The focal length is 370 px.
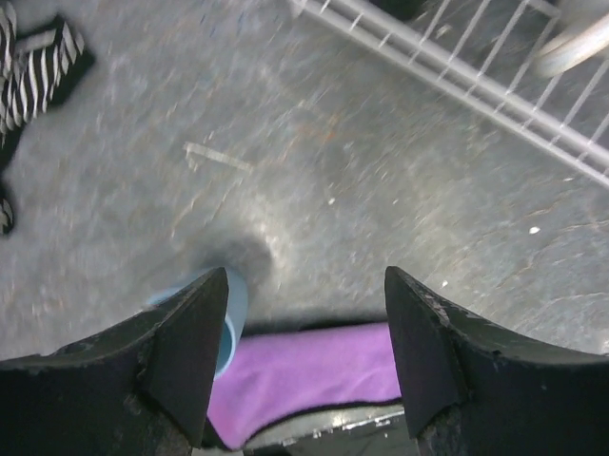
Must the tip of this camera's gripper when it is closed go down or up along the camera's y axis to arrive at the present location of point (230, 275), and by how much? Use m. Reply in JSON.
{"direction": "down", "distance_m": 0.027}

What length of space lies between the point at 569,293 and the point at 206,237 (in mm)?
363

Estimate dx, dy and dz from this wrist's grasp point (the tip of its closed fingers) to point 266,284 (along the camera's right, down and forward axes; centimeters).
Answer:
(-4.1, 3.8, 22.5)

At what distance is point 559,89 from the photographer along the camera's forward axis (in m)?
0.33

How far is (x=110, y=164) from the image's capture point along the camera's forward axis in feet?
1.17

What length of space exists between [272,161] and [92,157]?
0.17 metres

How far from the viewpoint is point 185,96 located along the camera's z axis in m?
0.34

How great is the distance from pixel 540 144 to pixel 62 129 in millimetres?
451

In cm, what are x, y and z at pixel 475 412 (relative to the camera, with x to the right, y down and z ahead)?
(3.1, 3.5, 6.9)

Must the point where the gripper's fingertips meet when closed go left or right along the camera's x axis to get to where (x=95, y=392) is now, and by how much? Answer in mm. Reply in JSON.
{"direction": "left", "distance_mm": 31}

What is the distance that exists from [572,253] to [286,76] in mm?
320

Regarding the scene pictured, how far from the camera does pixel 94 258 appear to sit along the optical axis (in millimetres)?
377

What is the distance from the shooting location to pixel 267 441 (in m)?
0.41

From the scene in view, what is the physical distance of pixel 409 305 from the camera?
11.2 centimetres

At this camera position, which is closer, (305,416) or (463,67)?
(463,67)

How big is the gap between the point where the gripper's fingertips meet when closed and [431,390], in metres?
0.07

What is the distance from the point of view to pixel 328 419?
399 mm

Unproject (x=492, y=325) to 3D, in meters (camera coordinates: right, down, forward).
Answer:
(0.044, 0.024, 0.090)

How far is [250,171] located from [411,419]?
0.28 metres

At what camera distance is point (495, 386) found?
62 millimetres

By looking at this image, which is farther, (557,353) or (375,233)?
(375,233)

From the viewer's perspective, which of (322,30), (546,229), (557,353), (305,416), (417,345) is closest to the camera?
(557,353)

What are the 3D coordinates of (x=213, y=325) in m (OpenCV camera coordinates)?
(-0.033, 0.034, 0.126)

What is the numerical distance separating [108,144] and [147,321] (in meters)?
0.32

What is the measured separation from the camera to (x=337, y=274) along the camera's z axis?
1.211 ft

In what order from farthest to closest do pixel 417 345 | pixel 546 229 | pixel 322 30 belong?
pixel 546 229 → pixel 322 30 → pixel 417 345

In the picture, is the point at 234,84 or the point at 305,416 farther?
the point at 305,416
